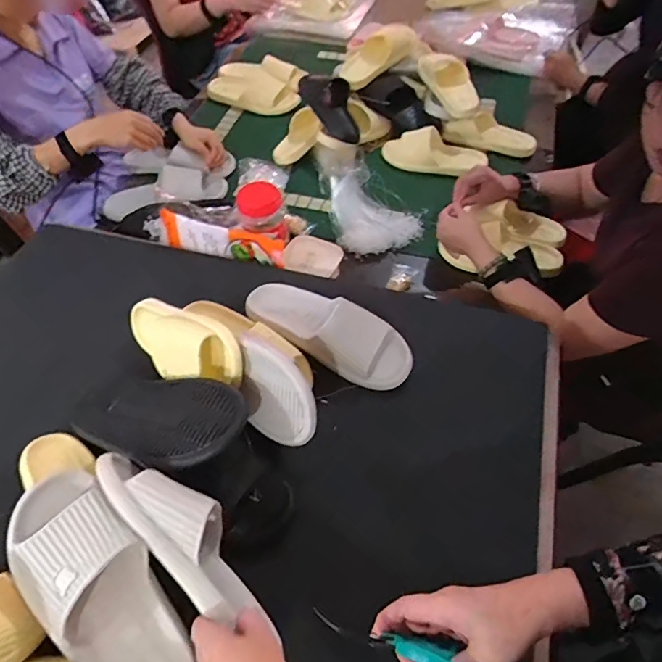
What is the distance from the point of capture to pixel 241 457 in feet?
2.04

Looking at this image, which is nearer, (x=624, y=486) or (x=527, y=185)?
(x=527, y=185)

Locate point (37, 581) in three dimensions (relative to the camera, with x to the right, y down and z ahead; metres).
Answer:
(-0.275, 0.234, 0.459)

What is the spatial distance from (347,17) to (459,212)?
47.35 inches

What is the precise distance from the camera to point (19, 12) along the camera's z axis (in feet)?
3.31

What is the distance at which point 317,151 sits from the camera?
4.143ft

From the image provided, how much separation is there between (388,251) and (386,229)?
0.05 m

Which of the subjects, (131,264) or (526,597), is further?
(131,264)

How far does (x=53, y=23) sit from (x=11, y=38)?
6.37 inches

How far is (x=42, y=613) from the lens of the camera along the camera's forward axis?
46.2 centimetres

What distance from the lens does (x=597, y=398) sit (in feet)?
3.23

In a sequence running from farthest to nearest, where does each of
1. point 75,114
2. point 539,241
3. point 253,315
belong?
point 75,114 → point 539,241 → point 253,315

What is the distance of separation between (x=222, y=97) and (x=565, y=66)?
1.09 meters

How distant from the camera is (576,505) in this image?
1.47 metres

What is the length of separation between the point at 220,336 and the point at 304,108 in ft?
3.11

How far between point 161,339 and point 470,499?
0.48 meters

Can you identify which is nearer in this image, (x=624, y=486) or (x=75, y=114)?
(x=75, y=114)

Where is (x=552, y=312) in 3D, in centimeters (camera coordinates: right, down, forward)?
(39.5, -3.2, 87.6)

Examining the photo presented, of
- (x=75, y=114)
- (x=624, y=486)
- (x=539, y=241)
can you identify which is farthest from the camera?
(x=624, y=486)

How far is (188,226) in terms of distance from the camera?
91.1cm

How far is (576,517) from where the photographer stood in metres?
1.47

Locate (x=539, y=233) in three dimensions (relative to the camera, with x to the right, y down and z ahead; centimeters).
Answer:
(44.6, -20.9, 104.6)

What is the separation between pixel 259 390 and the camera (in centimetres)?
60.7
